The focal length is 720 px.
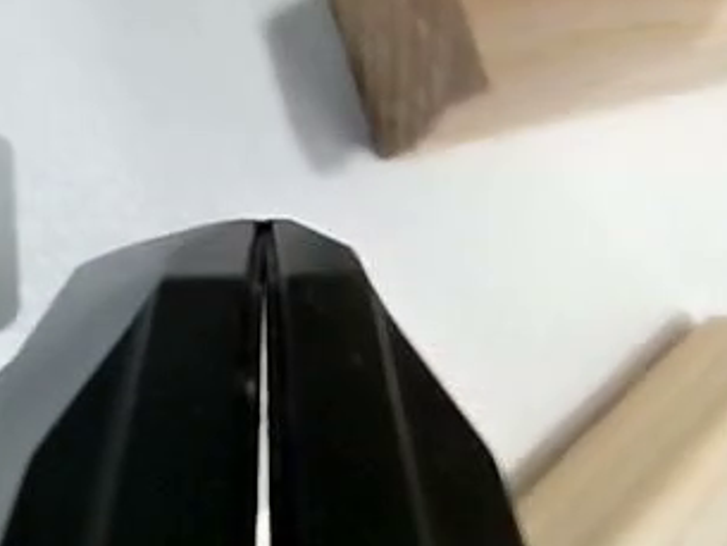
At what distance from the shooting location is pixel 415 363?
7.1 centimetres

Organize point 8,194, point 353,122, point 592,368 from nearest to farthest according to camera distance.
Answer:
point 8,194 → point 353,122 → point 592,368

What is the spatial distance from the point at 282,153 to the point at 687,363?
8.9 centimetres

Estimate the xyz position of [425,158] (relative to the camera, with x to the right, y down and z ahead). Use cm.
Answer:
(1.0, -1.9, 12.1)

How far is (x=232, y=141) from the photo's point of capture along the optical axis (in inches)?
4.06

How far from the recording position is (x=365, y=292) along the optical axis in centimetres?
7.7

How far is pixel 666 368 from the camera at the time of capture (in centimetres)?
14.8

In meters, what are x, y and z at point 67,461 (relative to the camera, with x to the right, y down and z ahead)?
(-0.026, 0.016, 0.062)

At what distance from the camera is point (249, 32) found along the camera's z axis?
106 millimetres

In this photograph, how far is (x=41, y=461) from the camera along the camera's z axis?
0.061m

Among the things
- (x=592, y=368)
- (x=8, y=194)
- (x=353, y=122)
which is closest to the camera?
(x=8, y=194)

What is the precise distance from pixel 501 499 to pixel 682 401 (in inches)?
3.38

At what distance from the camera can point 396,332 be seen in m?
0.073

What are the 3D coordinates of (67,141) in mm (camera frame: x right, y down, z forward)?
(-39, -17, 91)

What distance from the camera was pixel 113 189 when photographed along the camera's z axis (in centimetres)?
9.4

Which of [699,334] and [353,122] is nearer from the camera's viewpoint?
[353,122]

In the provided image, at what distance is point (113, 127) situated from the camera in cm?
9.4

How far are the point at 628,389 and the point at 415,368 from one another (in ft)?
0.290

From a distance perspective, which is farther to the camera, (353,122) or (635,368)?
(635,368)

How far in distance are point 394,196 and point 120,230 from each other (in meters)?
0.045

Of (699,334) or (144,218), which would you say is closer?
(144,218)

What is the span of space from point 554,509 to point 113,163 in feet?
0.291
